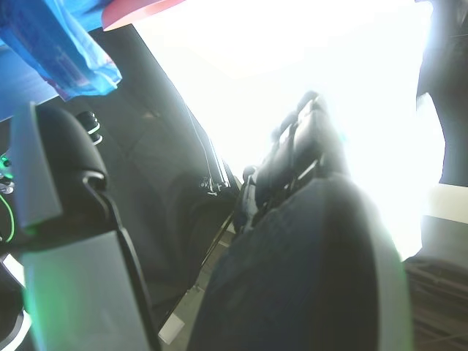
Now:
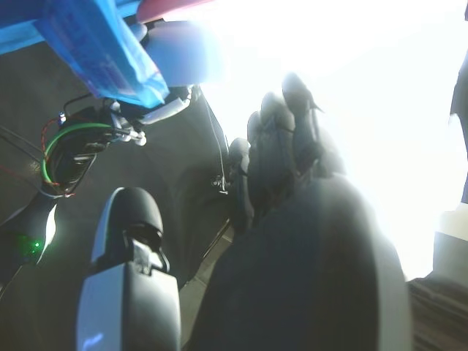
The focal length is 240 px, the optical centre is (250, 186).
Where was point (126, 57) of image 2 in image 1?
[74, 45]
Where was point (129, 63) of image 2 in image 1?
[78, 51]
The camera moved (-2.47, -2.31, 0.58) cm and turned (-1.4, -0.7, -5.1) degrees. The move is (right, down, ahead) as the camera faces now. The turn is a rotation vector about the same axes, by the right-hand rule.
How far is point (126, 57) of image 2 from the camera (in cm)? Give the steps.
Match in image 1: (74, 45)
Lens distortion: small
Without the rotation = (74, 45) rotated by (1.4, 0.7, 5.1) degrees = (89, 23)
Shift in x = 89 - 126 = -37 px
Pixels from centre = 89 - 250 = -161 px
Depth = (focal length × move right - pixels from centre × move ahead) / shift = (240 × (-2.47) - (-161) × 0.58) / (-37) = (-592.8 - (-93.38)) / (-37) = -499.42 / (-37) = 13.5 cm
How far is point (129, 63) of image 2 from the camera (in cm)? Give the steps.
Match in image 1: (78, 51)
Lens distortion: small
Without the rotation = (78, 51) rotated by (1.4, 0.7, 5.1) degrees = (93, 30)
Shift in x = 93 - 129 = -36 px
Pixels from centre = 93 - 250 = -157 px
Depth = (focal length × move right - pixels from centre × move ahead) / shift = (240 × (-2.47) - (-157) × 0.58) / (-36) = (-592.8 - (-91.06)) / (-36) = -501.74 / (-36) = 13.9 cm
